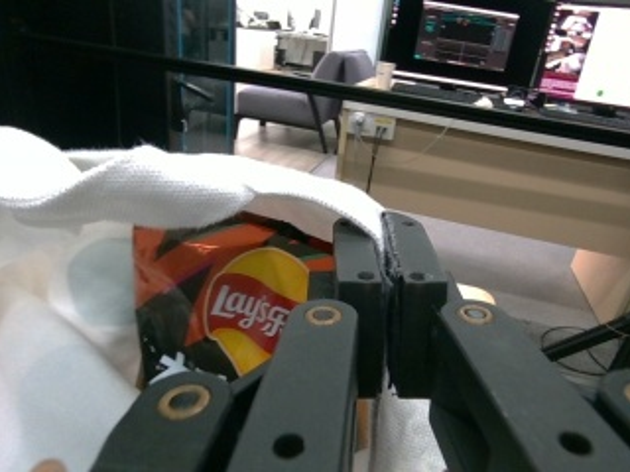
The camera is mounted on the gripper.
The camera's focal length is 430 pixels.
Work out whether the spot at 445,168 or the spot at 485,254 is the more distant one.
spot at 485,254

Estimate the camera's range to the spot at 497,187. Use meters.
1.51

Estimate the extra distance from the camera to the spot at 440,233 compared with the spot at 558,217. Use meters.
0.83

